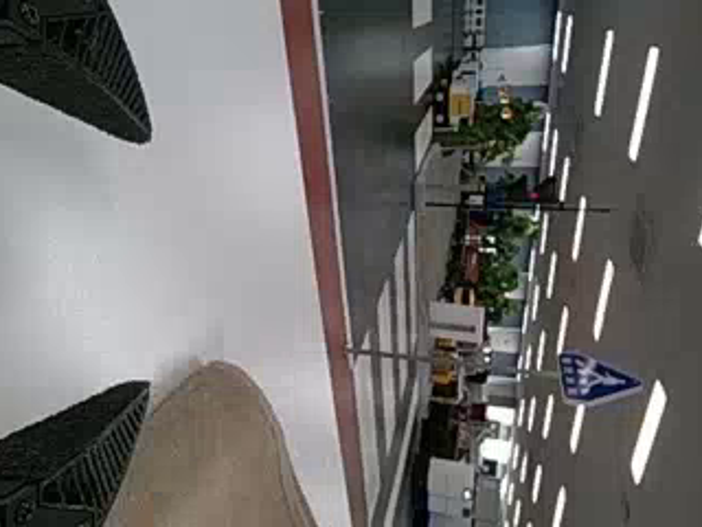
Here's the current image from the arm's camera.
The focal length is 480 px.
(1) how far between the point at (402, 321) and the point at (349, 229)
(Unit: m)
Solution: 2.82 meters
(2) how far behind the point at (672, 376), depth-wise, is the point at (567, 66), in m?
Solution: 6.91 meters
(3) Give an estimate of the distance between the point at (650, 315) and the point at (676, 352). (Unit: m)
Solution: 0.76 meters
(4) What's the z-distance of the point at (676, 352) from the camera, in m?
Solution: 4.31 meters
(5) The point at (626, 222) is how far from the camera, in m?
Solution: 6.02 meters
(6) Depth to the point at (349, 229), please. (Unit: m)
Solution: 3.74 meters
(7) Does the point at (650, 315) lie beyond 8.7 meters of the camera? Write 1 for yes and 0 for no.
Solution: 0
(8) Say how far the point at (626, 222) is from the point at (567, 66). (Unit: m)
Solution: 6.91 meters
